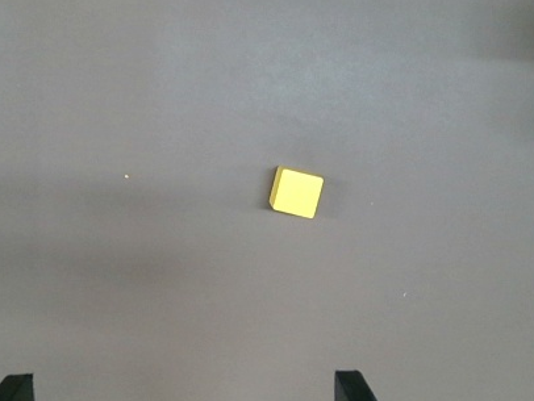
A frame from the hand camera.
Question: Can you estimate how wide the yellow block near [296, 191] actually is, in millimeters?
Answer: 55

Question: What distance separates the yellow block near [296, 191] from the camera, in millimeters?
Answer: 593

